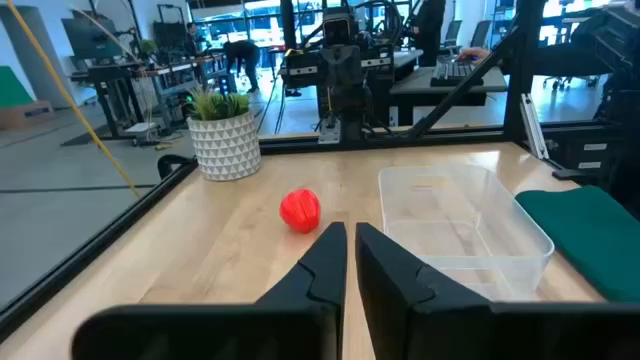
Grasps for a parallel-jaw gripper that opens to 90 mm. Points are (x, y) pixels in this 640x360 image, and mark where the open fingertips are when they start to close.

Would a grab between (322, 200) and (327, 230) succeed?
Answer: No

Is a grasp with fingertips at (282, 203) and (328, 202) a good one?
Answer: No

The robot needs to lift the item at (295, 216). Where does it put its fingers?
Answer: [[276, 221], [326, 210]]

